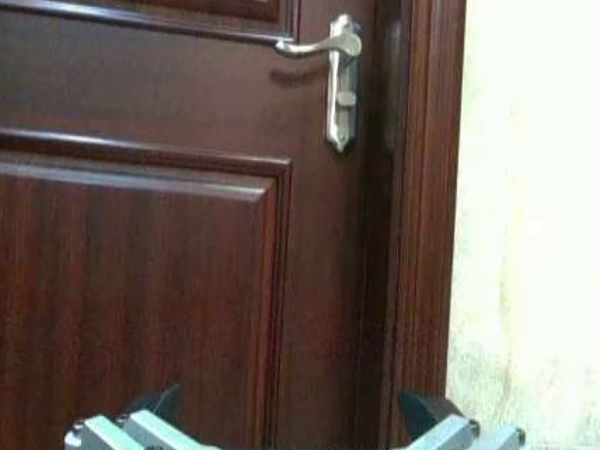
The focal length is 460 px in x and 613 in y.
Tell me how far into the scene pixel (243, 332) sits, measured from the camera.
a: 0.681 m b: 1.020 m c: 0.454 m

a

What's the straight distance from pixel (243, 332) over to pixel (278, 230)?
a: 0.127 m b: 0.261 m

a

camera to pixel (278, 230) distance pls
a: 1.435 m b: 0.690 m

b

which is nearer, pixel (338, 313) or pixel (447, 220)
a: pixel (447, 220) b: pixel (338, 313)

a

distance pixel (86, 0) and pixel (447, 220)
a: 2.529 m b: 0.552 m c: 1.182 m

b

What distance is there between pixel (167, 73) and pixel (338, 313)?
a: 0.560 m b: 0.370 m

b

In this picture, how far from the camera is pixel (167, 73)?
a: 4.003 m b: 1.211 m c: 0.666 m d: 2.202 m

c

